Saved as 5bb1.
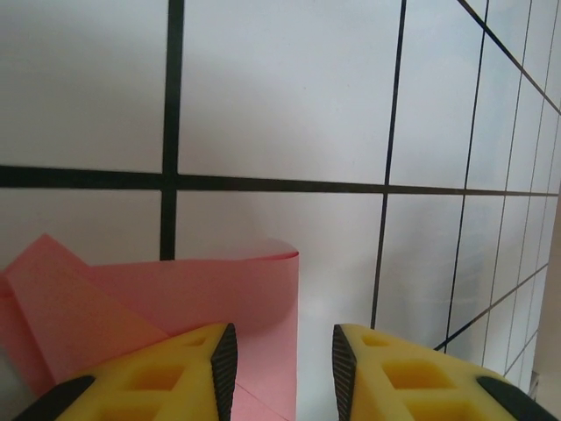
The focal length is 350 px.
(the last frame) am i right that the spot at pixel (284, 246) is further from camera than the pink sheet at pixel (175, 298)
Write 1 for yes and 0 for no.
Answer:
1
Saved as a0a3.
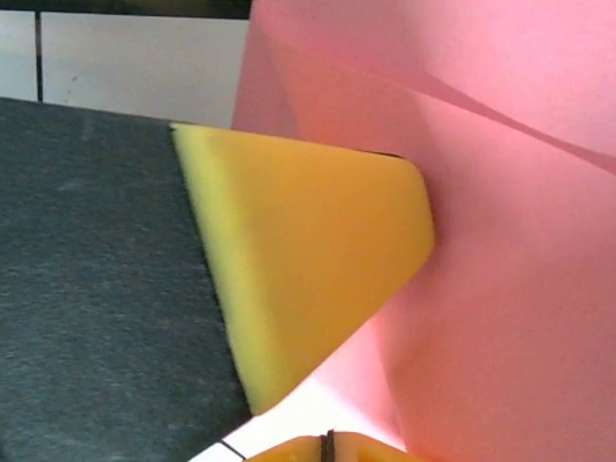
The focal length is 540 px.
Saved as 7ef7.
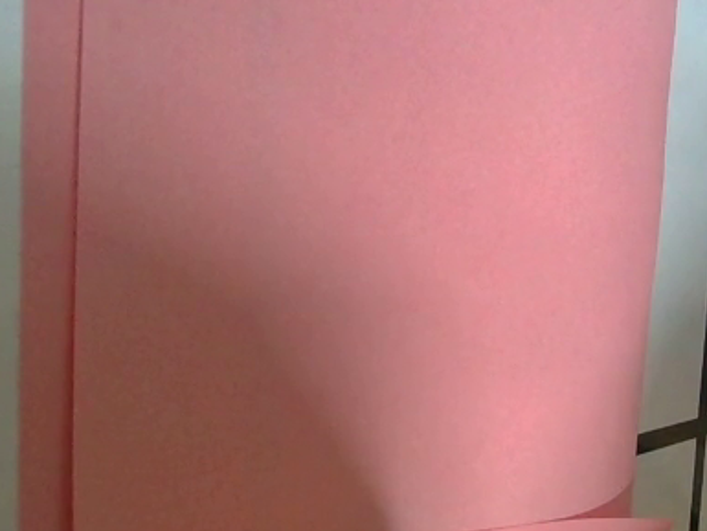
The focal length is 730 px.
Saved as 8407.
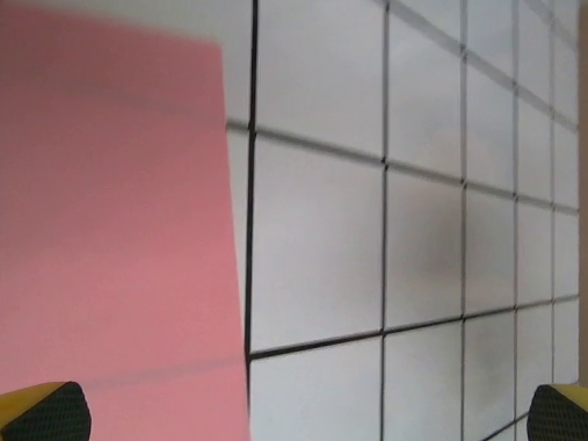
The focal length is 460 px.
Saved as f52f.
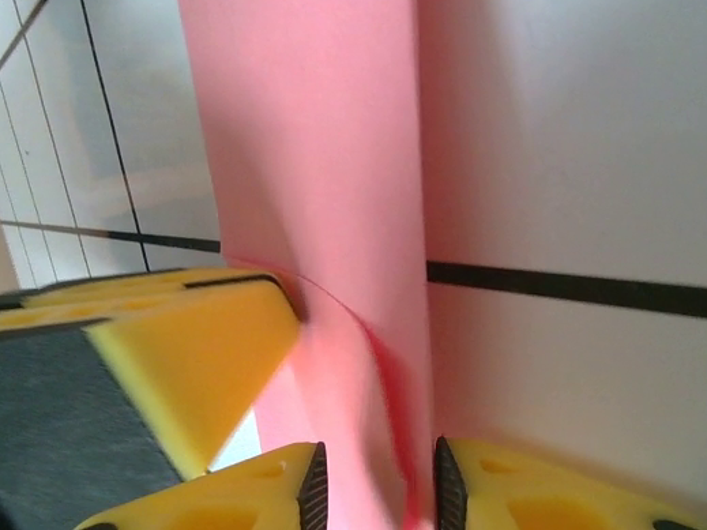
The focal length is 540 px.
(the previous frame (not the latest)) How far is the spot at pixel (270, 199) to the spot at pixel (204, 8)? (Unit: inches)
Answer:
3.3 inches.
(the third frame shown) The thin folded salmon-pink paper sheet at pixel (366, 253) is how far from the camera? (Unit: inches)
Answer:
3.5 inches.
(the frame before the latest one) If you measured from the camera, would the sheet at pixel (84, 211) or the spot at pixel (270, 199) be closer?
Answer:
The sheet at pixel (84, 211).
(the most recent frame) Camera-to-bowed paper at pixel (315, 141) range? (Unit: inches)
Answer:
4.2 inches.
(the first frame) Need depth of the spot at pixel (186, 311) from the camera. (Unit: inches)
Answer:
3.4 inches.
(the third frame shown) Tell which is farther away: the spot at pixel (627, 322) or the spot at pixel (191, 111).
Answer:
The spot at pixel (627, 322).
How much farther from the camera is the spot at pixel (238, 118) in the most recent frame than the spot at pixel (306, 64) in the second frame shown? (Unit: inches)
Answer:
1.0 inches.
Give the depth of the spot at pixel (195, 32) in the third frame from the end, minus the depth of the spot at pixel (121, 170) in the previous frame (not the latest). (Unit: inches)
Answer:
-3.5 inches.
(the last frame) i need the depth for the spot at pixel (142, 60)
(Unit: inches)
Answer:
6.5 inches.
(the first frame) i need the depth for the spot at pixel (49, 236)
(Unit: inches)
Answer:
2.6 inches.
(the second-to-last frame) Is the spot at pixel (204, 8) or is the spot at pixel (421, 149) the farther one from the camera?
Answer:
The spot at pixel (421, 149).
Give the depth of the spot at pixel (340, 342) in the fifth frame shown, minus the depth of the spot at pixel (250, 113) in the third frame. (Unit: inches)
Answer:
1.4 inches.
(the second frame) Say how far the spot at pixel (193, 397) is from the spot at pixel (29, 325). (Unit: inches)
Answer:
0.8 inches.
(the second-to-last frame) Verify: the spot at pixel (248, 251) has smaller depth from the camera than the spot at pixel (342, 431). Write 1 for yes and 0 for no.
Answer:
1
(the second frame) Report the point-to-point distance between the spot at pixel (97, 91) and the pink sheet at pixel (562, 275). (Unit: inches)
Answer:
5.0 inches.
